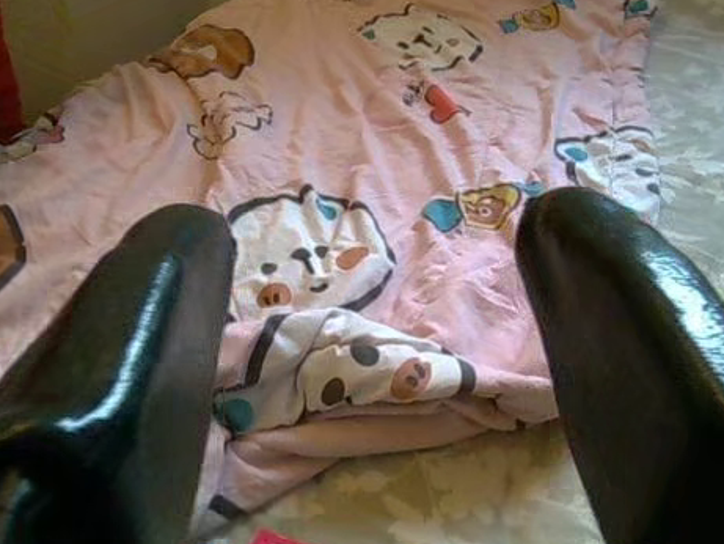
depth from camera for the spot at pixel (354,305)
Looks like 53.2 centimeters.
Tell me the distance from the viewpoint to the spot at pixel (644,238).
Roughly 7.3 centimeters from the viewpoint.
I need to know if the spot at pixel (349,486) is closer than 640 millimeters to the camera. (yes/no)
Yes
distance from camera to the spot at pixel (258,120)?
73.6 centimeters from the camera.
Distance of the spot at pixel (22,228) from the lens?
I'd estimate 59.4 centimeters.
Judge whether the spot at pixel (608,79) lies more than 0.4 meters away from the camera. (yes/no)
Yes
